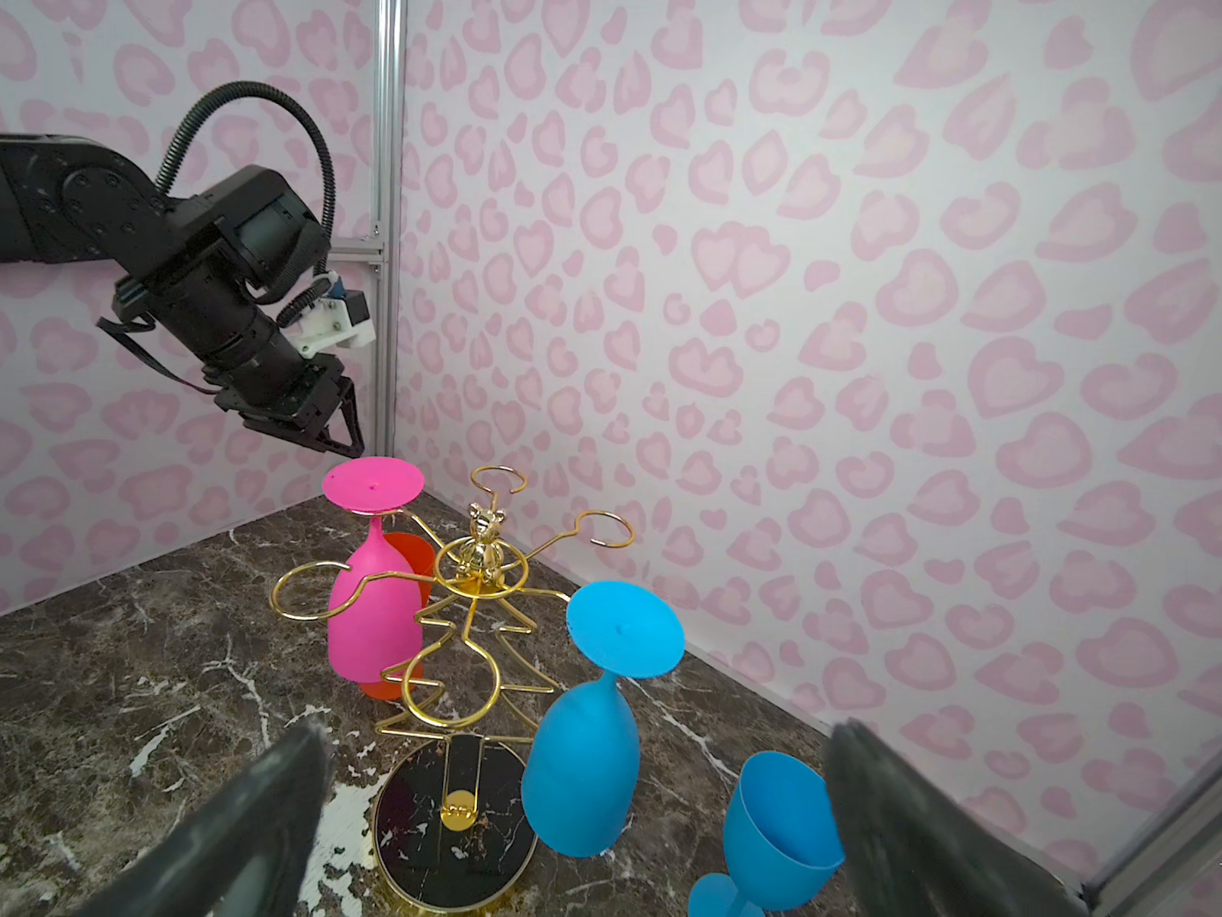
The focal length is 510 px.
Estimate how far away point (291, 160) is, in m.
0.753
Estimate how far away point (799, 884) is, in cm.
36.8
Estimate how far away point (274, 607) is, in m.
0.625
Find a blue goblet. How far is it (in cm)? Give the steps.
Pixel: (580, 781)
Edge pixels: (566, 855), (637, 586)
Apparent span = sqrt((637 - 566)**2 + (855 - 586)**2) = 278 px
Actual span ~ 18.6 cm
Depth = focal length * actual span / apparent span = 510 * 18.6 / 278 = 34.1 cm
